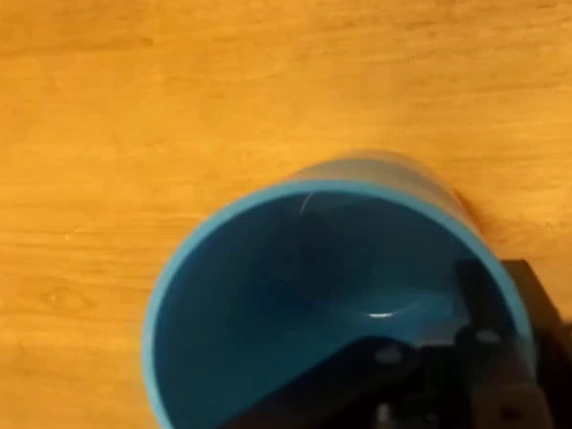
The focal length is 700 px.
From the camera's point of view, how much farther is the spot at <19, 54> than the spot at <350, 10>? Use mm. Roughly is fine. 87 mm
